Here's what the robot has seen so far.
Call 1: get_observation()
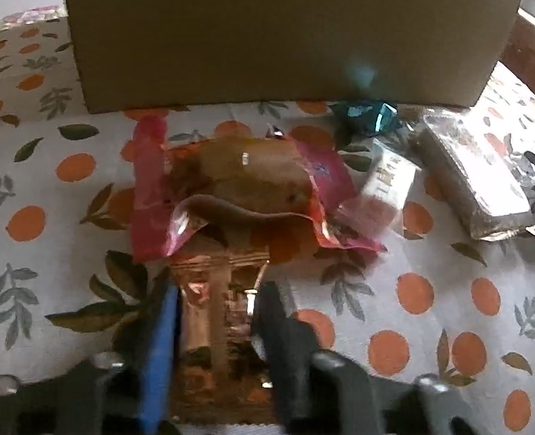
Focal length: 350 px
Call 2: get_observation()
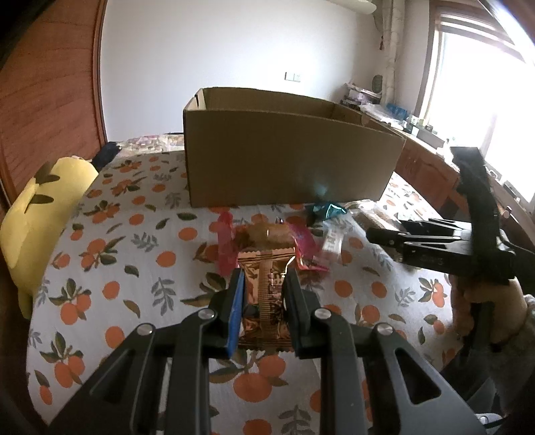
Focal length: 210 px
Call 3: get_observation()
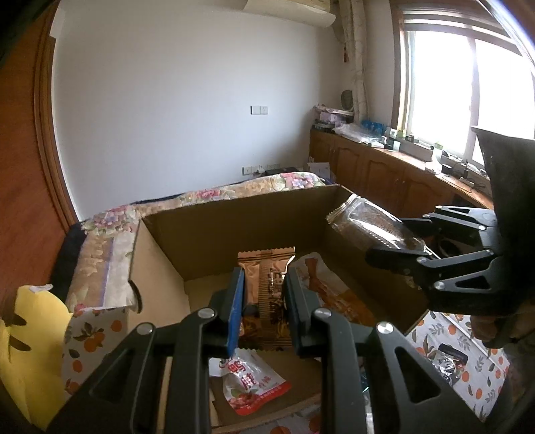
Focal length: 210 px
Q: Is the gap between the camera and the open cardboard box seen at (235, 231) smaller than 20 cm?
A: No.
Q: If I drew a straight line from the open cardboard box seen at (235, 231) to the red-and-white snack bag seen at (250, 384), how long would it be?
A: 20.0 cm.
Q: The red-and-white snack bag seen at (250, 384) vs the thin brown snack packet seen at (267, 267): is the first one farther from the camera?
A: Yes.
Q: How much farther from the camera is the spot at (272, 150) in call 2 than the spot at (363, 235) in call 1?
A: 5.7 cm.
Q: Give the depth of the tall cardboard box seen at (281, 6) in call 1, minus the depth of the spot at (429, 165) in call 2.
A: -88.8 cm.
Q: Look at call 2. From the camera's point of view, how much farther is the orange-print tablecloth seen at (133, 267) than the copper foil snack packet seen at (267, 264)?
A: 4.9 cm.
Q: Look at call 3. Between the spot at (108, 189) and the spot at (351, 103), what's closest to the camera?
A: The spot at (108, 189).
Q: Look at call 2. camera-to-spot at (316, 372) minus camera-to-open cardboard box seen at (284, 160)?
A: -10.3 cm.
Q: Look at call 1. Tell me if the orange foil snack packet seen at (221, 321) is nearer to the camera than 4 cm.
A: No.
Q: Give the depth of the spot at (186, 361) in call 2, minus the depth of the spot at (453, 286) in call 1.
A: -9.9 cm.
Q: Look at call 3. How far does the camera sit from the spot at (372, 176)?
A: 144.9 cm.
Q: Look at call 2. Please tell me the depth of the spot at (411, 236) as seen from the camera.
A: 16.1 cm.
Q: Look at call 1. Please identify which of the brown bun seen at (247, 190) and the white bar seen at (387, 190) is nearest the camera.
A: The brown bun.
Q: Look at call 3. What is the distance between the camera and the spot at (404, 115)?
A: 137.0 cm.
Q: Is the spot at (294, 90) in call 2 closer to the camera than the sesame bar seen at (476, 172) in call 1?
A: No.
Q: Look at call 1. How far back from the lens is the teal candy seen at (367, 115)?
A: 19.1 cm.
